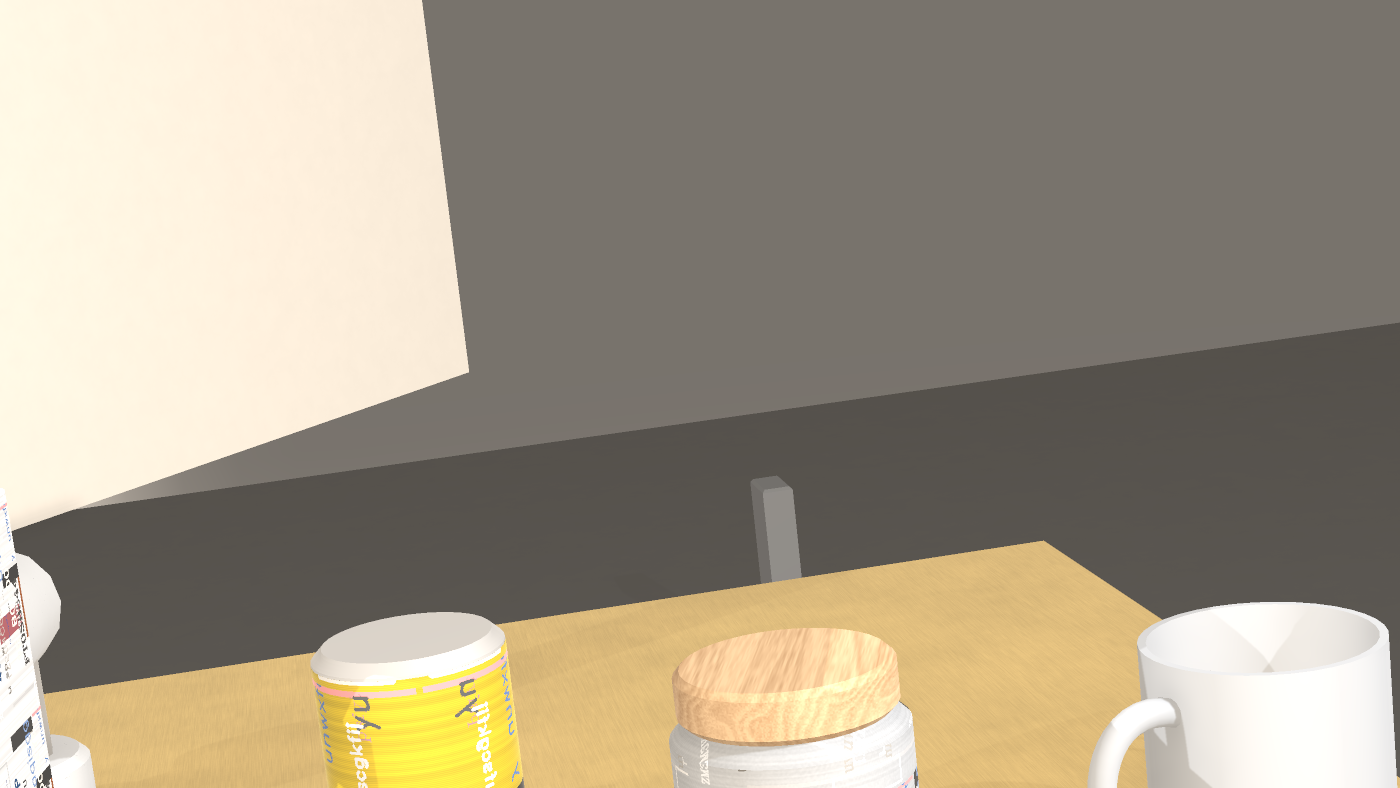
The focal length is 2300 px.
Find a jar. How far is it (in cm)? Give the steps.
Location: (792, 713)
Edges: (675, 707), (907, 707)
Size in the image = 907 - 675 = 232 px
Physical size ≈ 6.6 cm
Distance = focal length * physical size / size in the image = 2300 * 6.6 / 232 = 65.4 cm
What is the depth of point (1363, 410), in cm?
456.4
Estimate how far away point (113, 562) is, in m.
4.426
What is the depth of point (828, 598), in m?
1.219
